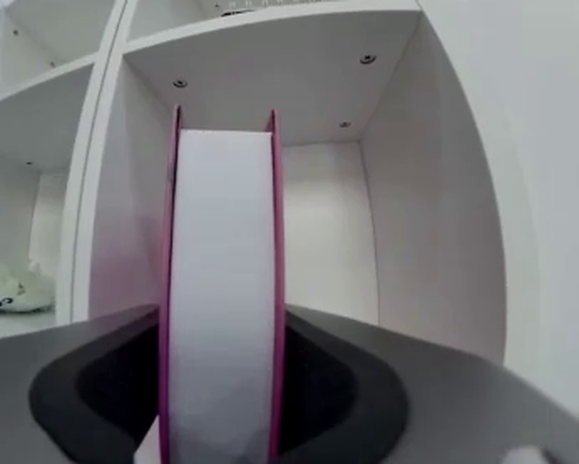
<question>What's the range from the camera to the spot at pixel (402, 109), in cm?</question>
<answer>23.6 centimeters, roughly.</answer>
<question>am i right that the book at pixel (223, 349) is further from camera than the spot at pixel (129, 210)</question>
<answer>no</answer>
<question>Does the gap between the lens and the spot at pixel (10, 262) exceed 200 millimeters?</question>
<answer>yes</answer>
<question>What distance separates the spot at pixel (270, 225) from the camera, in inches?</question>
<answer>I'd estimate 3.7 inches.</answer>
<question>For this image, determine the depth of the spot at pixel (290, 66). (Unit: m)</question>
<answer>Approximately 0.213 meters.</answer>
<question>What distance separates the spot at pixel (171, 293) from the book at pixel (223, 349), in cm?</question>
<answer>Around 2.7 centimeters.</answer>
